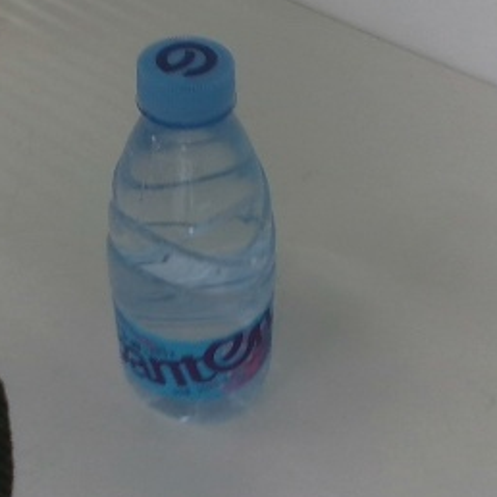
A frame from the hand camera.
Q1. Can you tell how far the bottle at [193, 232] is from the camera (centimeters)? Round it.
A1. Approximately 28 centimeters.

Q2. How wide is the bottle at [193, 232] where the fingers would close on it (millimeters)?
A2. Approximately 57 millimeters.

